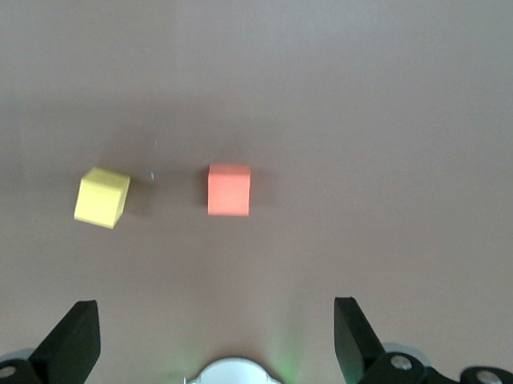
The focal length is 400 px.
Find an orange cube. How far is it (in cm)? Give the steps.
Position in the image: (228, 179)
Edge pixels: (229, 164), (229, 215)
Apparent size = 215 - 164 = 51 px
Physical size: about 8.0 cm
Depth = focal length * physical size / apparent size = 400 * 8.0 / 51 = 62.7 cm
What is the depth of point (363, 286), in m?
0.713
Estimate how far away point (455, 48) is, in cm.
60.2
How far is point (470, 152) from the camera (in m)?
0.647
